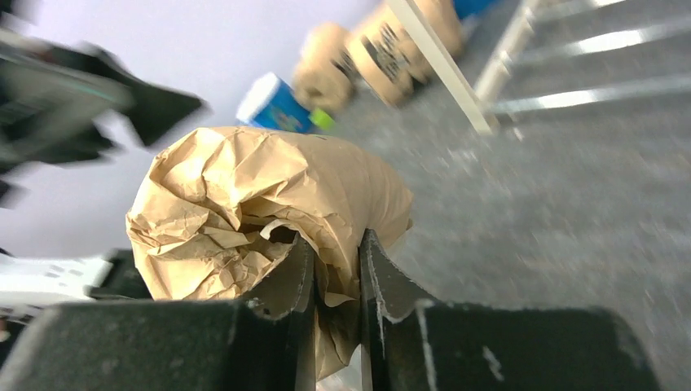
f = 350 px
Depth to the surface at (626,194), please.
I'd say 226 mm.
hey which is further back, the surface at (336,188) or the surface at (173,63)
I think the surface at (173,63).
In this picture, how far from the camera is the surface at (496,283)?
252 mm.
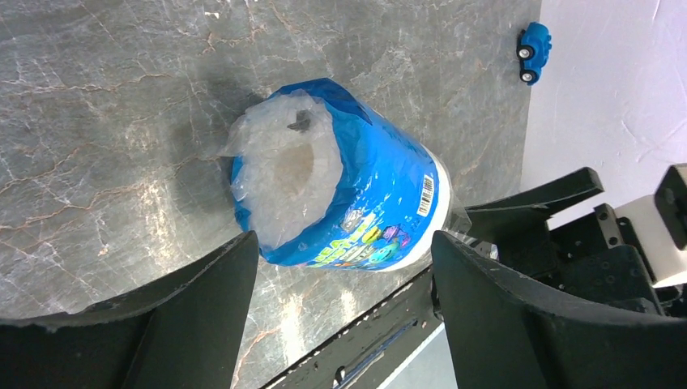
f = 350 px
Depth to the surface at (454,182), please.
I'd say 499 mm.
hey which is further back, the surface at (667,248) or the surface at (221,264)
I think the surface at (667,248).
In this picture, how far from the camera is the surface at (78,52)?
168 mm.
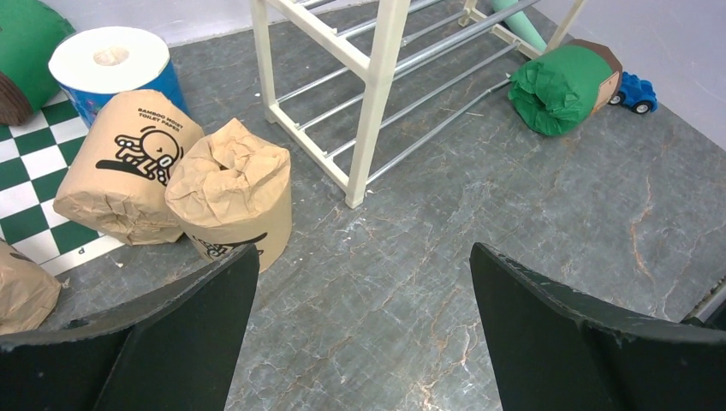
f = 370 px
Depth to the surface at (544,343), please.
I'd say 88 mm.
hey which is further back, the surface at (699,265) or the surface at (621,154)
I think the surface at (621,154).
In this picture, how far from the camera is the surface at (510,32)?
659 mm.
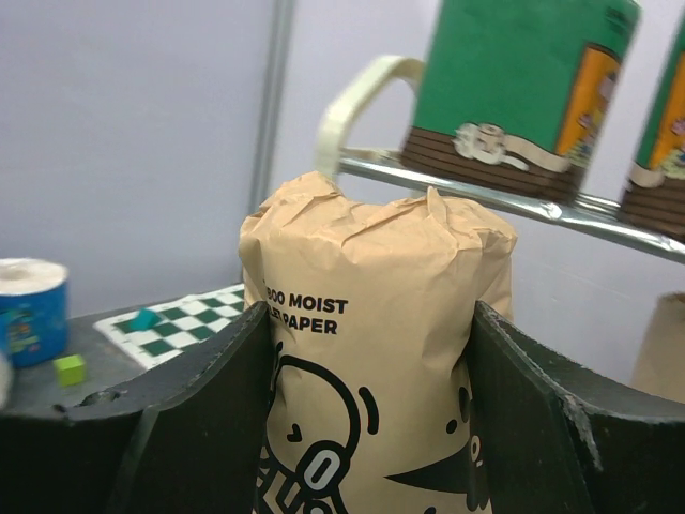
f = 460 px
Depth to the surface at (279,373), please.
I'd say 127 mm.
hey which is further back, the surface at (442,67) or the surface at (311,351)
I think the surface at (442,67).
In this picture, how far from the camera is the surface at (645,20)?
488 mm.
